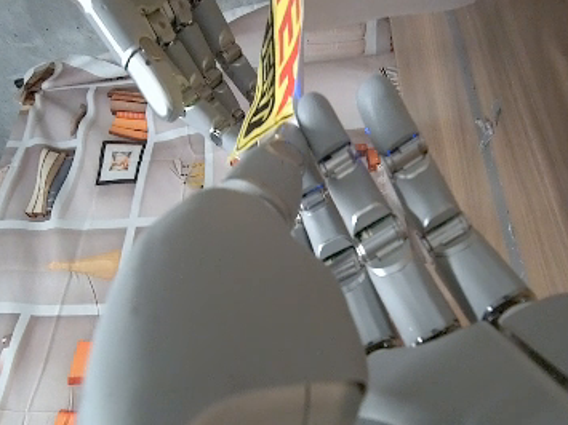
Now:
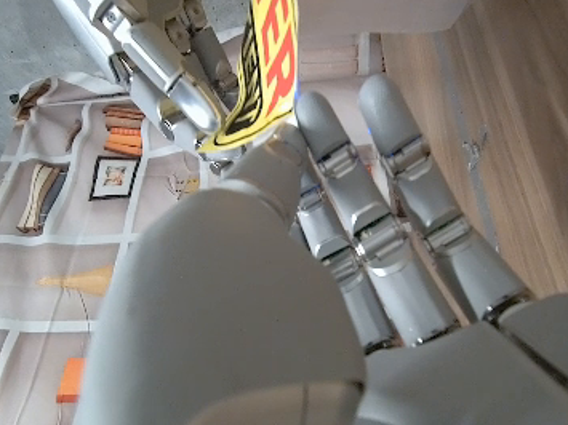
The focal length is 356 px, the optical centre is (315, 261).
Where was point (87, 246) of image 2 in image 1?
[94, 231]
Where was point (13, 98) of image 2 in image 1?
[18, 82]
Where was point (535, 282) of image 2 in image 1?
[550, 262]
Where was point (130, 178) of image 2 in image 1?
[136, 162]
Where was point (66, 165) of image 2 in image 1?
[72, 150]
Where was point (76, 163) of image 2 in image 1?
[81, 148]
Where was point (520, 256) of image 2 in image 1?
[534, 234]
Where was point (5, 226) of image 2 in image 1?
[13, 211]
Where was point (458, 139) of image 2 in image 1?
[469, 117]
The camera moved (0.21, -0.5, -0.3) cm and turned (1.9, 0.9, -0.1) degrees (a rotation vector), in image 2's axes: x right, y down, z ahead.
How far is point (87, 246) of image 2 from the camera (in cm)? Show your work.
Same point in image 1: (94, 231)
Lens distortion: small
Without the rotation = (94, 231) rotated by (-1.9, -0.9, 0.1) degrees = (87, 242)
Parallax in y = 242 − 246 = -4 px, too small to triangulate
Depth ≈ 66.6 cm
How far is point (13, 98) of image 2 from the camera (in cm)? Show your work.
Same point in image 1: (18, 82)
Lens distortion: small, but non-square pixels can throw off triangulation
Depth ≈ 89.9 cm
